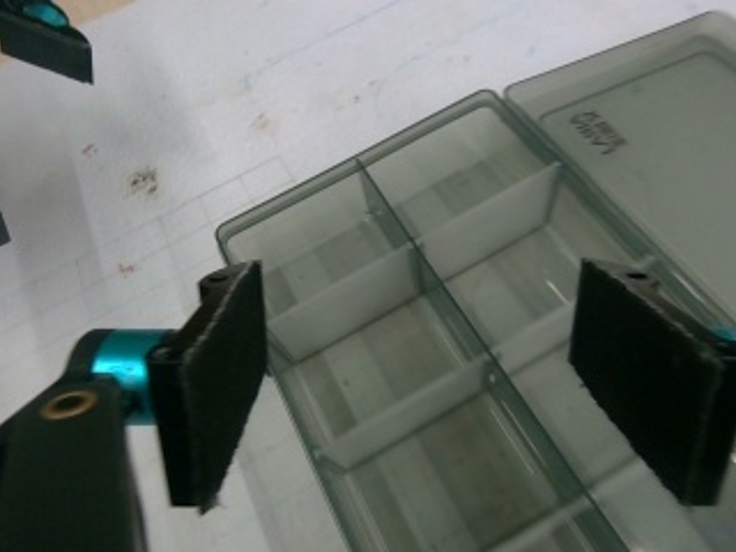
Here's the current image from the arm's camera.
Ranking the point at (688, 484) and the point at (17, 339) by distance from the camera, which comes out farther? Answer in JSON.
Answer: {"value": "point at (17, 339)"}
Range to the point at (610, 435), in meters? Answer in JSON.
Answer: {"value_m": 0.177}
Of the point at (279, 31) and the point at (718, 525), which has the smaller depth? Answer in JSON.
Answer: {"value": "point at (718, 525)"}
